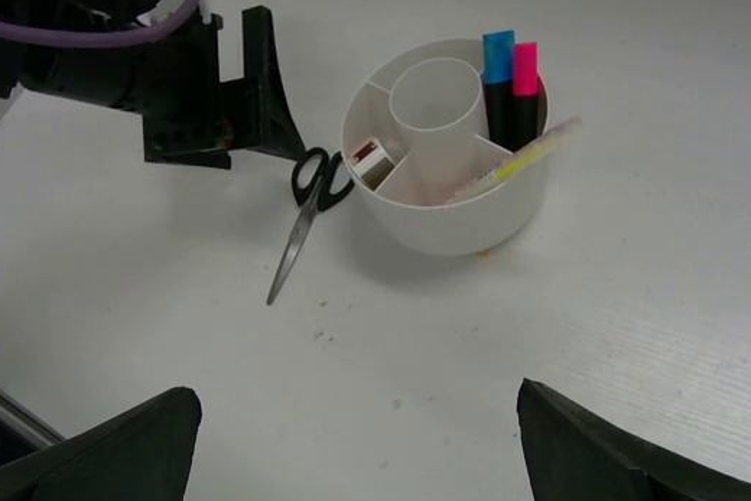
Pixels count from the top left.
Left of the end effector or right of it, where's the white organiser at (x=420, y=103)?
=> Right
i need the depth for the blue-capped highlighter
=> 15.4 inches
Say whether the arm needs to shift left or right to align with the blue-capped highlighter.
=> Right
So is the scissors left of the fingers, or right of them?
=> Left
